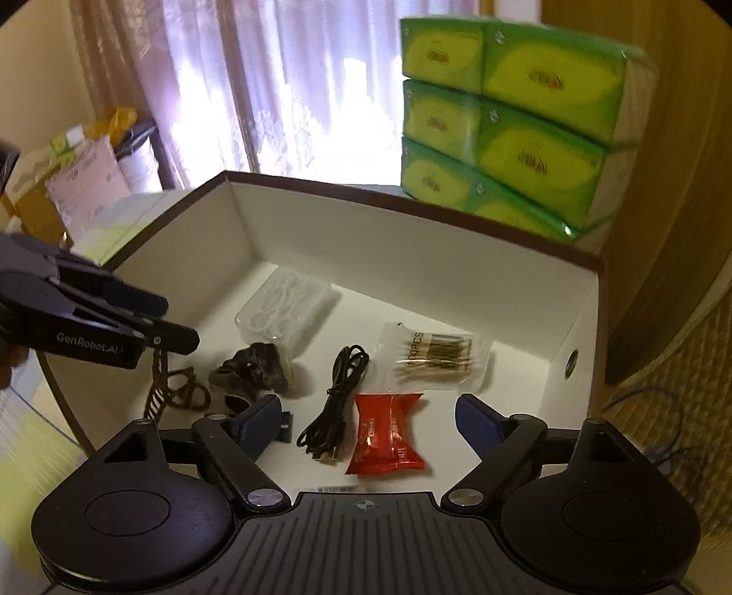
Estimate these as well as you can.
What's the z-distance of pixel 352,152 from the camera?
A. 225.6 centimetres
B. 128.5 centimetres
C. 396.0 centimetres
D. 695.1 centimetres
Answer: B
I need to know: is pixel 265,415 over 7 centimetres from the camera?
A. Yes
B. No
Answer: A
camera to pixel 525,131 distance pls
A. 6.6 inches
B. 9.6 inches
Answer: B
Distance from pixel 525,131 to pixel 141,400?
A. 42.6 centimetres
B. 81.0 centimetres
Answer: A
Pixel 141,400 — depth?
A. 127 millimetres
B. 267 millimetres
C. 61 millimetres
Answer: B
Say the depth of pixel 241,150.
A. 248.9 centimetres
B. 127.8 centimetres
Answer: B
